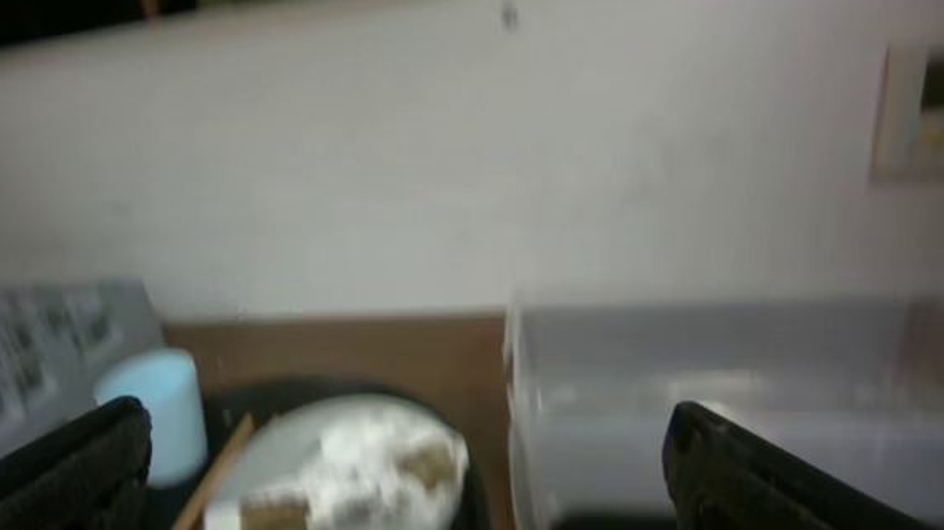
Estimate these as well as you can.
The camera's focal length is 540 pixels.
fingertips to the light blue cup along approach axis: 12 in
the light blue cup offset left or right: left by 9 in
